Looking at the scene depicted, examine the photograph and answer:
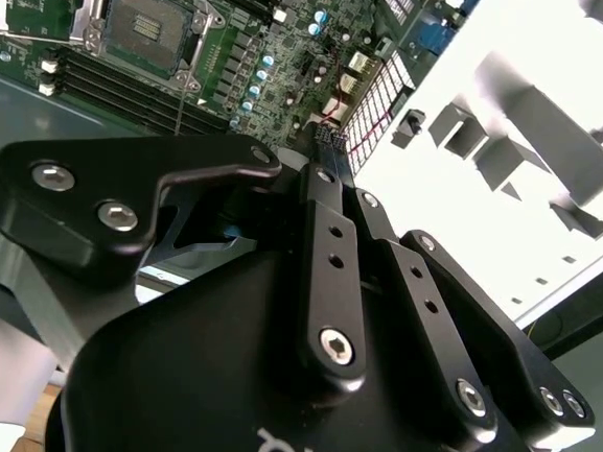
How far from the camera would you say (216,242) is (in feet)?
0.364

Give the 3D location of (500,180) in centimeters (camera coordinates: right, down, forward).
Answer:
(17.1, -4.0, 36.1)

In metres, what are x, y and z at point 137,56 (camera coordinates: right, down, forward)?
(-0.129, -0.133, 0.319)

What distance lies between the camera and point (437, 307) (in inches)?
3.75

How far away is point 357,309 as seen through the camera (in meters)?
0.080

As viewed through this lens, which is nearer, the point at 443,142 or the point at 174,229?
the point at 174,229

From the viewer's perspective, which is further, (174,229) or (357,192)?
(357,192)

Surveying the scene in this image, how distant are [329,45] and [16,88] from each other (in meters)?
0.259

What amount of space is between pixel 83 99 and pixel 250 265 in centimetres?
33.0

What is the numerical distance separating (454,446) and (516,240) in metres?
0.435

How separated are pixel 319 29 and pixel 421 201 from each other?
0.204 metres

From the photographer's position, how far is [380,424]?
7.1cm

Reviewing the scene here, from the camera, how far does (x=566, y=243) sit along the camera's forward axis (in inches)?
17.99

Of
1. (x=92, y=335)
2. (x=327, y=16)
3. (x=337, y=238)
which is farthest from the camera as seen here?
(x=327, y=16)

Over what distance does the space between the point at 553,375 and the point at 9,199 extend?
0.395ft

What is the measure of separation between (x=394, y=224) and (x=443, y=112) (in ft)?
0.436

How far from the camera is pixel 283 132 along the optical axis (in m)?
0.360

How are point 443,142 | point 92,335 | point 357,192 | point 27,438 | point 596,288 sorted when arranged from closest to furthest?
1. point 92,335
2. point 357,192
3. point 443,142
4. point 27,438
5. point 596,288

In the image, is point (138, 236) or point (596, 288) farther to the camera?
point (596, 288)

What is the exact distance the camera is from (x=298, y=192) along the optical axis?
0.383 feet

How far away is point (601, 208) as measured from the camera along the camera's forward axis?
0.817 feet

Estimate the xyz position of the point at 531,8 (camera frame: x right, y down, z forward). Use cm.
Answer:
(17.0, -16.1, 30.8)

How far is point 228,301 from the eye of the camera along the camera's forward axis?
76 mm
